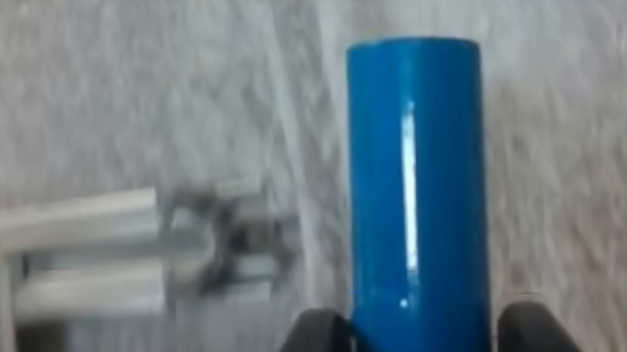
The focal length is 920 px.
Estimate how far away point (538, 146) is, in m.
0.186
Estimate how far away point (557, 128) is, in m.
0.185
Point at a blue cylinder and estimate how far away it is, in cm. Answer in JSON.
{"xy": [416, 87], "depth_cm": 10.1}
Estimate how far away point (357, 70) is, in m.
0.103
